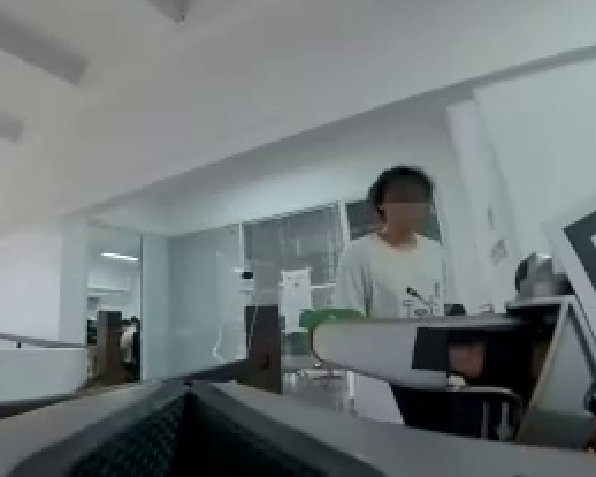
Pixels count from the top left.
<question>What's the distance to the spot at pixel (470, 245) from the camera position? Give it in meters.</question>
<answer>3.449m</answer>
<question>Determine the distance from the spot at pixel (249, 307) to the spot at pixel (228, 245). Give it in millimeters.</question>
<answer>2641mm</answer>
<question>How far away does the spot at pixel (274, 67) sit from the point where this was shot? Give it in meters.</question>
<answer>2.074m</answer>
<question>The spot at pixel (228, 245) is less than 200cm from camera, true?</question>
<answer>No</answer>
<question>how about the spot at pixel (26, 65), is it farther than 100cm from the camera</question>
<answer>Yes</answer>
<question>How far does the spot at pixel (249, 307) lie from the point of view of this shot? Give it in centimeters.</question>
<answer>193.6cm</answer>
